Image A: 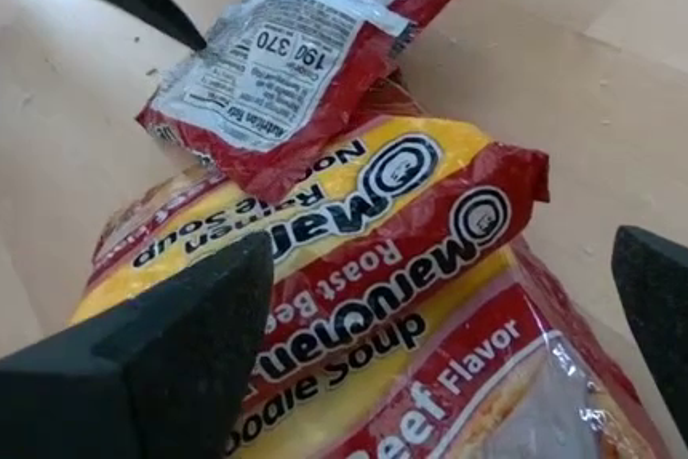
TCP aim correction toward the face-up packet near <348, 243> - 0.8 in to the left; 0.0 in up
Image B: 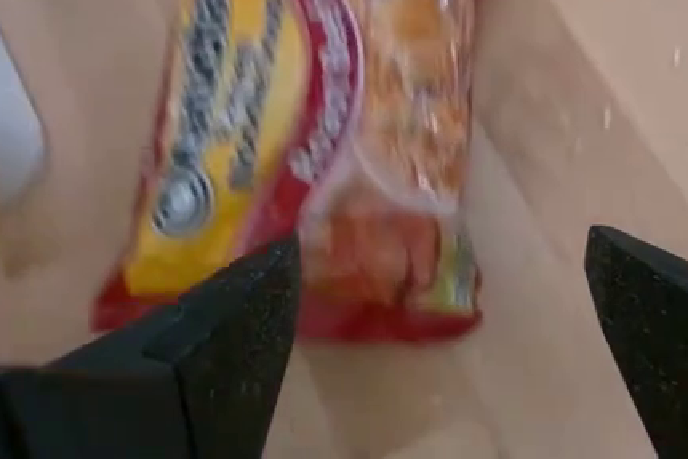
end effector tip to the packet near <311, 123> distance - 2.5 in
